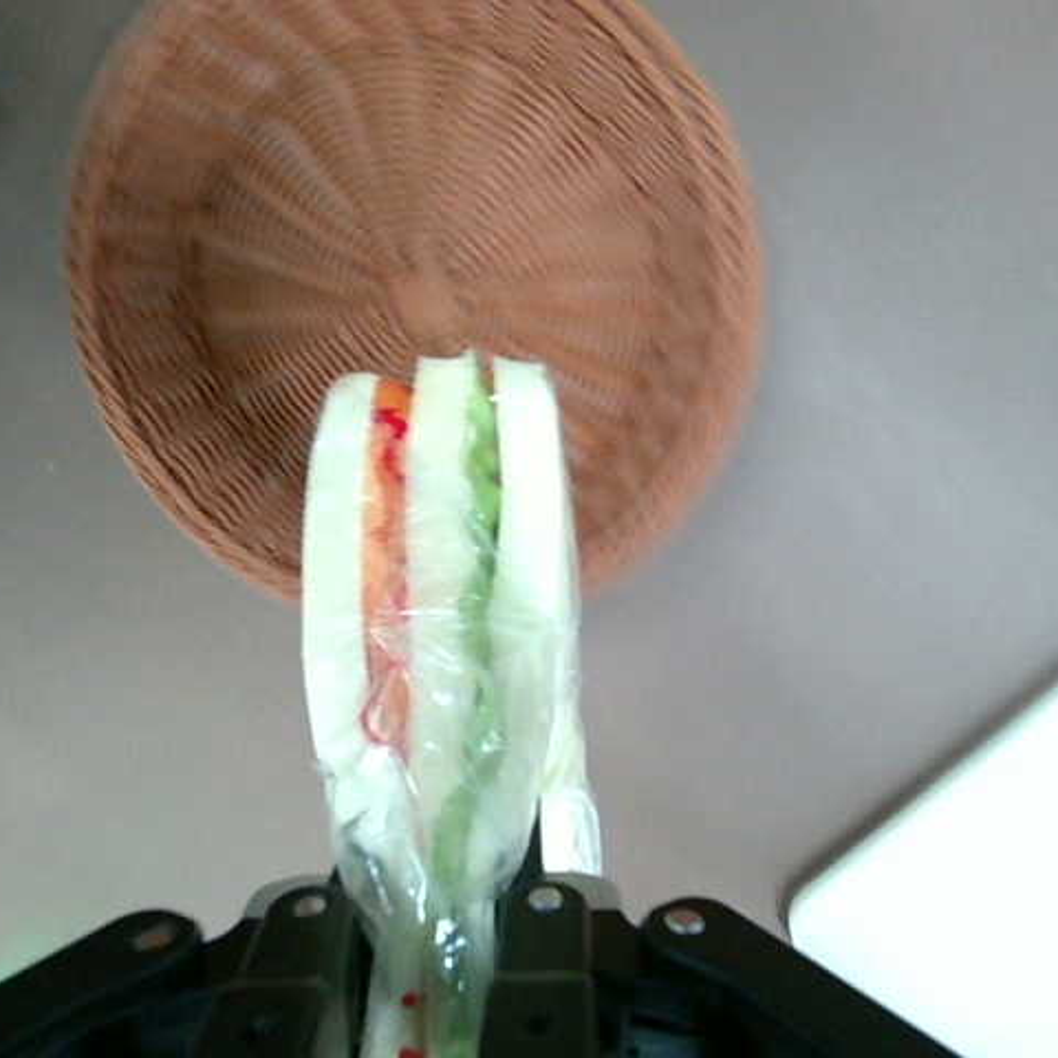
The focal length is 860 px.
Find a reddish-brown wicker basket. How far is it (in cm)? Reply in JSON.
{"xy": [327, 188], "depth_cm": 39.0}
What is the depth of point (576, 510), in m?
0.403
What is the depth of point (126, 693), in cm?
48.6
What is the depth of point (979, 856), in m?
0.486
